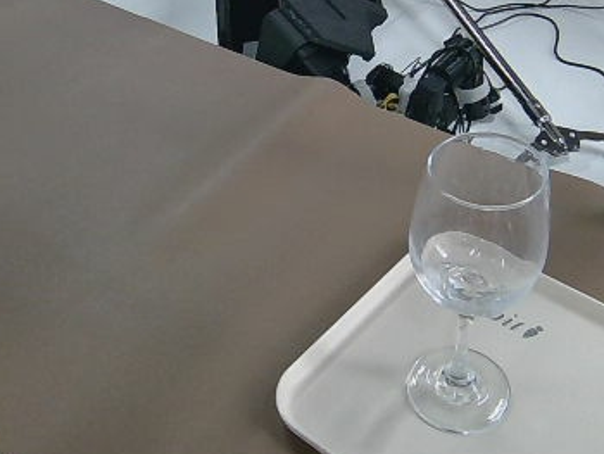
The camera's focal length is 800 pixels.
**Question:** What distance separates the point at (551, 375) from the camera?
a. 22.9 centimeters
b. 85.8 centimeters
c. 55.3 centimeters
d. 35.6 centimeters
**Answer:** c.

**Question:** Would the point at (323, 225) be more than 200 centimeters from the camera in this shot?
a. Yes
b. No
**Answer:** b.

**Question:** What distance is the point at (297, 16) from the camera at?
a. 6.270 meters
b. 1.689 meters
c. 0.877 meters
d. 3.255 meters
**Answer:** c.

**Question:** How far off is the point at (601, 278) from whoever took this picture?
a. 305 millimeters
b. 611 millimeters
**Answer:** b.

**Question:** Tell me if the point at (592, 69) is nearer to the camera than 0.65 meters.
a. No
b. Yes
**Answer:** a.

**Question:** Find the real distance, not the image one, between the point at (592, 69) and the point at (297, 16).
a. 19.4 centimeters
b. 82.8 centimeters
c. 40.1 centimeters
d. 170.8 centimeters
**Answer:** c.

